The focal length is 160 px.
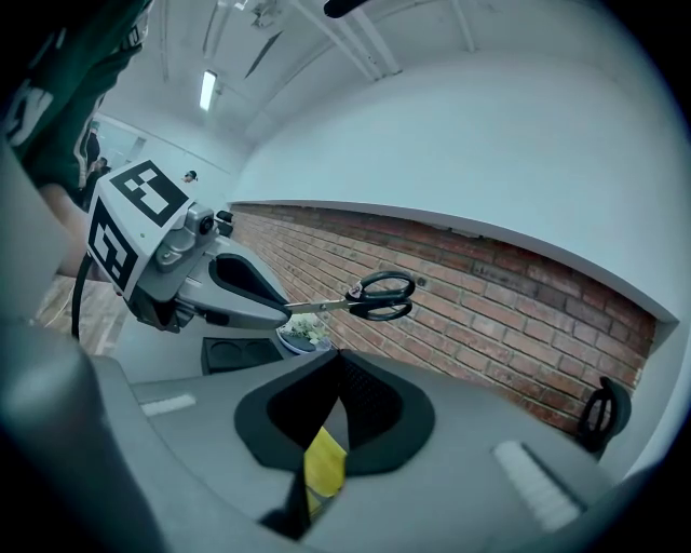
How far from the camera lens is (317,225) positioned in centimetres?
107.5

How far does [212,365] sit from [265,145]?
11.752 feet

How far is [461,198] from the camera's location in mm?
444

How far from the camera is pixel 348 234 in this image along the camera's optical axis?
89.0 centimetres

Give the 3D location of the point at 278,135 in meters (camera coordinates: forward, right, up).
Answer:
(2.081, -1.042, 2.226)

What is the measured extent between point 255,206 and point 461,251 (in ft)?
7.937

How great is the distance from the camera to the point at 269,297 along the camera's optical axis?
16.5cm

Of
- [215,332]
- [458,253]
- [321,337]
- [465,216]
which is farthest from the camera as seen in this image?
[321,337]

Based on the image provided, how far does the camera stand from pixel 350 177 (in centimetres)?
78.6

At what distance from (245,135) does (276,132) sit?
5.378 ft

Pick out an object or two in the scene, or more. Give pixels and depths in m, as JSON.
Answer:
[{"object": "scissors", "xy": [367, 297], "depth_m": 0.152}]

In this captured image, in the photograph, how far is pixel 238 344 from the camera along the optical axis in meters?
0.387

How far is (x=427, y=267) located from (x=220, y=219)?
133.48 inches

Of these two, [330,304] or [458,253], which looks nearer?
[330,304]

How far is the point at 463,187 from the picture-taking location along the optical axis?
444mm

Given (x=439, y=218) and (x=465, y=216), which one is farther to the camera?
(x=439, y=218)

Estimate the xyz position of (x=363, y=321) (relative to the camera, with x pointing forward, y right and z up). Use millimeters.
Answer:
(721, 94, -218)

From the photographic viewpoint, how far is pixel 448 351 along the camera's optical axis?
1.601ft
